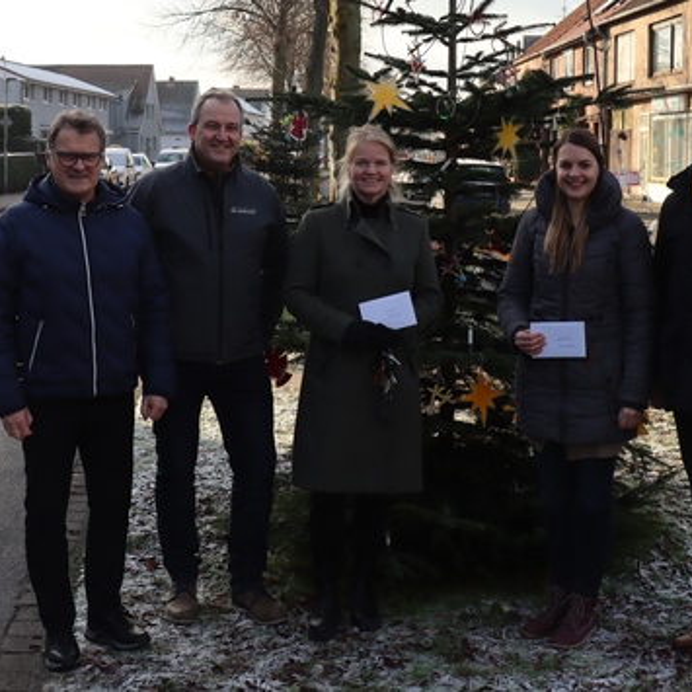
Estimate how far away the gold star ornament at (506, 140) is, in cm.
523.4
